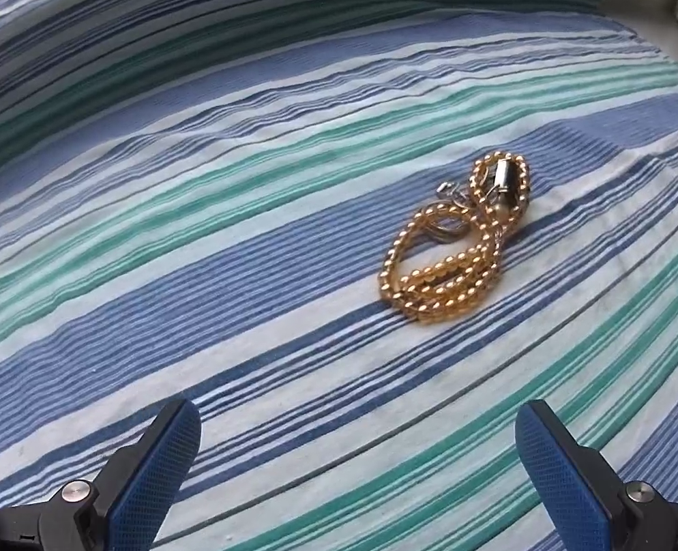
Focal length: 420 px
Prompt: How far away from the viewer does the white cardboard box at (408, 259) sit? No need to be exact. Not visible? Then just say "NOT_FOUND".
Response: NOT_FOUND

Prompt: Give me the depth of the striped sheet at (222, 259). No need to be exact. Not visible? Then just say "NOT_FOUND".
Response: roughly 22 cm

